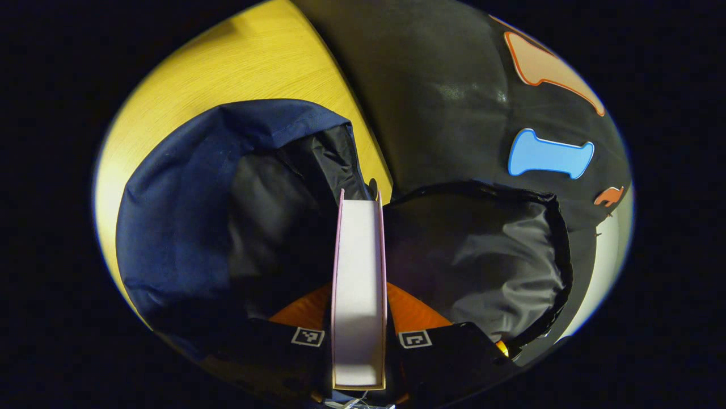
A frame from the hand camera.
[request] Along the viewing direction, how far away is the spot at pixel (488, 143)?
[reply] Depth: 30.3 cm.
[request] How far is the spot at pixel (423, 171) from where the picture was taken?
[reply] 46.8 cm.
[request] distance camera the spot at pixel (404, 82)
[reply] I'd estimate 25.0 cm.
[request] Find the depth of the spot at pixel (367, 313).
[reply] Looks like 9.2 cm.
[request] How far is the spot at pixel (367, 313) away from the spot at pixel (497, 110)?
[reply] Looks like 39.3 cm.
